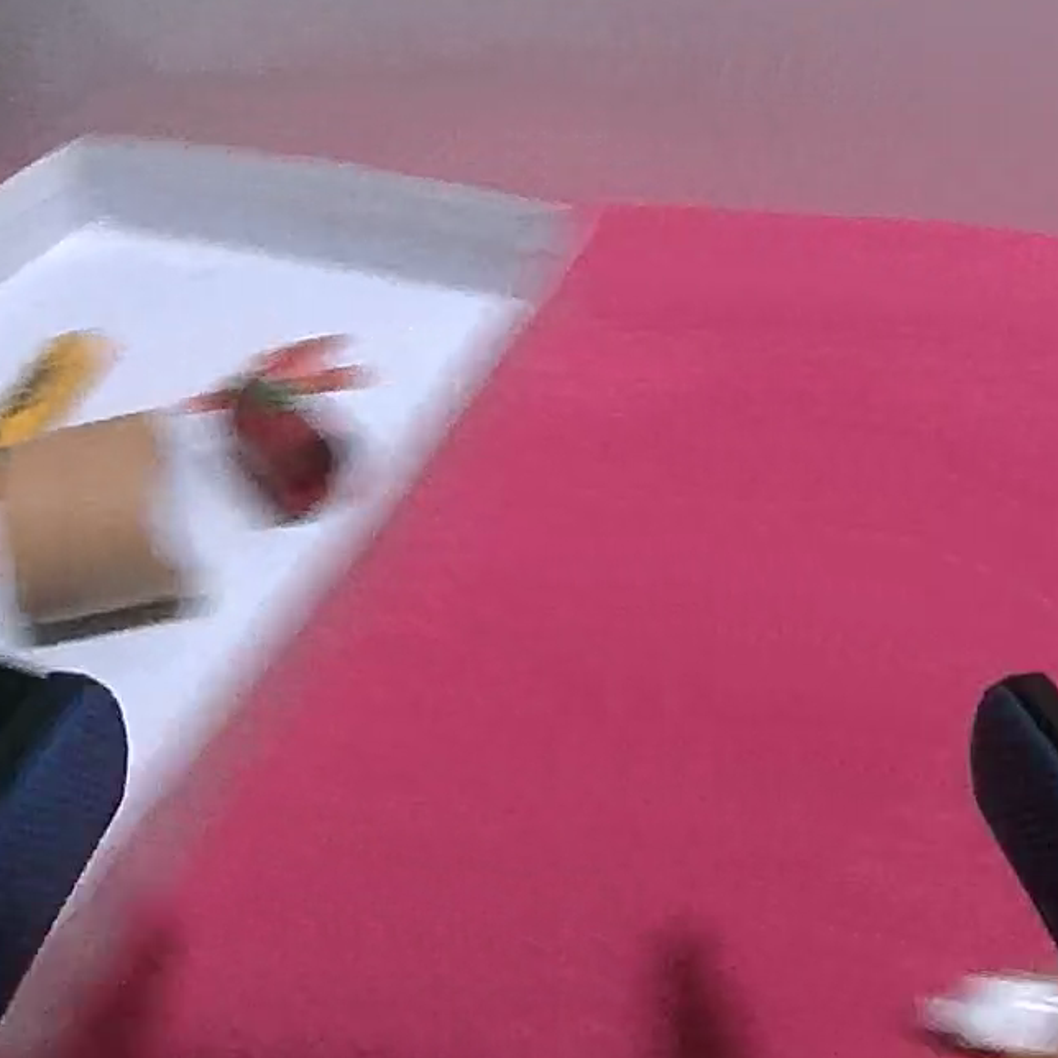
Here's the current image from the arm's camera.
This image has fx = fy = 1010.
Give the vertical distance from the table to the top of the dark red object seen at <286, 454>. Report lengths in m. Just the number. 0.028
